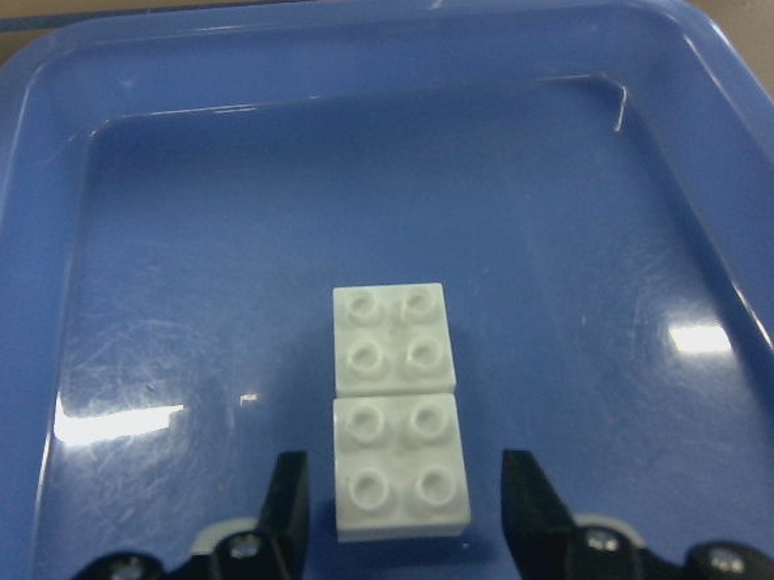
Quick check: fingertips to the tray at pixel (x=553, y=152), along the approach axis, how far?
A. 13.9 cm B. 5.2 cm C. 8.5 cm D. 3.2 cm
C.
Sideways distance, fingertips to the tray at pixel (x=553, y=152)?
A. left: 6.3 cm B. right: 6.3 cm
B.
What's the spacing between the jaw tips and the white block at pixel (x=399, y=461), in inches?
0.5 in
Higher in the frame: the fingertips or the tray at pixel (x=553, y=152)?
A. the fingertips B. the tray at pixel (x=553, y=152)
B.
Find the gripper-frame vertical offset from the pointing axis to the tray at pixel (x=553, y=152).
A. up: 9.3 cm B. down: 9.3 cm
A.
